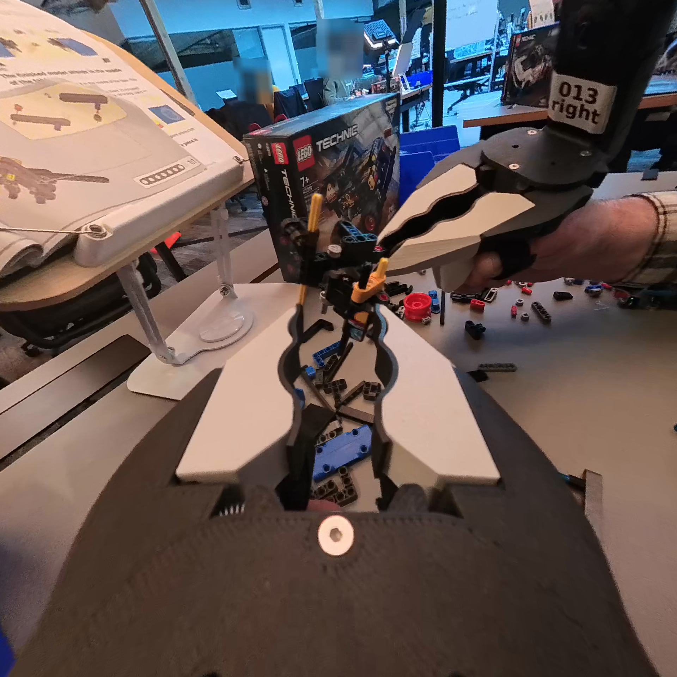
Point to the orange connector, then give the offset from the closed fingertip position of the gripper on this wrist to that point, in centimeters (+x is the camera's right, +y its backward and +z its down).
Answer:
(371, 285), offset (1.7, 0.7, -1.2)

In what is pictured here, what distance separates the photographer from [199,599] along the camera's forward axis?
42mm

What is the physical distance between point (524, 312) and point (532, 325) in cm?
2.2

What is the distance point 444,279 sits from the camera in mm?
200

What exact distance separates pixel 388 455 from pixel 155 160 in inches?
13.10

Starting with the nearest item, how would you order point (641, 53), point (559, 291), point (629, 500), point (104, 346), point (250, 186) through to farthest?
point (641, 53) < point (629, 500) < point (559, 291) < point (104, 346) < point (250, 186)

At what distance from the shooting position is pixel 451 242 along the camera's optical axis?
6.65 inches

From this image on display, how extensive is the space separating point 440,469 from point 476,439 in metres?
0.014

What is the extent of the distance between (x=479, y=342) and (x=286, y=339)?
0.242 metres

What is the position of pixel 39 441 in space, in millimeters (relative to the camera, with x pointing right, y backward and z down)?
(-332, -316, 114)

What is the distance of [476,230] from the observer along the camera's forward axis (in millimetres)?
168

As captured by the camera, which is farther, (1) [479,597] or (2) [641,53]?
(2) [641,53]

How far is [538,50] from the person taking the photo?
1.227 m

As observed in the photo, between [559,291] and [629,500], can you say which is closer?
[629,500]

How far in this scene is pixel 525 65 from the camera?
1.309 metres

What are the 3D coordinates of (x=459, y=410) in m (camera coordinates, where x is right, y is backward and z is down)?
(0.033, -0.078, 0.020)

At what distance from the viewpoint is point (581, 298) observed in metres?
0.304

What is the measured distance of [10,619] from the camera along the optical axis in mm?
191
